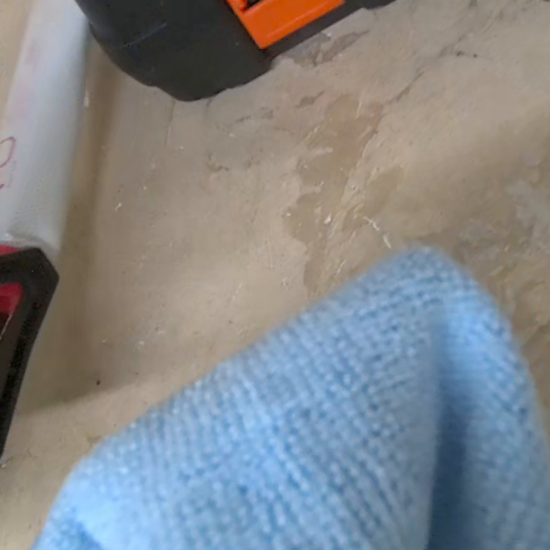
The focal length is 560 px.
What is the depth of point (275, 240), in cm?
22.4
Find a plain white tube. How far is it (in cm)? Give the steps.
Location: (30, 161)
Opposite edges: (4, 110), (81, 122)
Size in the image = √((81 - 4)² + (122 - 110)²) = 78 px
Real size ≈ 3.2 cm
Depth = focal length · real size / size in the image = 560 · 3.2 / 78 = 23.0 cm
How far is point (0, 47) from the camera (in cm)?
33.2
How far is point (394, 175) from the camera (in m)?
0.21
